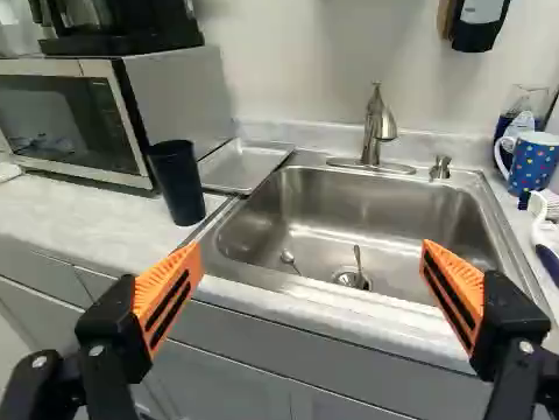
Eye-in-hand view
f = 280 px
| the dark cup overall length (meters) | 0.18 |
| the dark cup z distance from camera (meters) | 0.51 |
